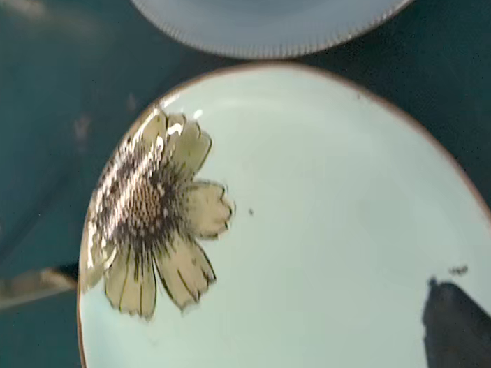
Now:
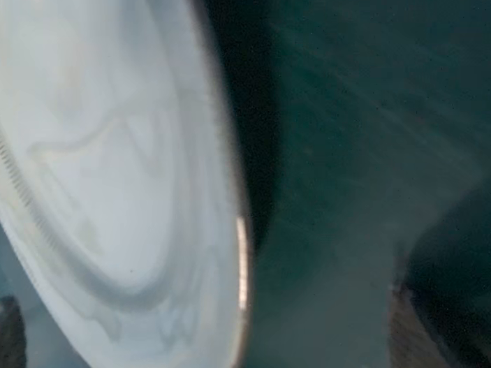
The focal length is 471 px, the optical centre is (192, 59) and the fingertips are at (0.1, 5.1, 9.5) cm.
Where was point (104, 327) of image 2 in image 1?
[217, 6]
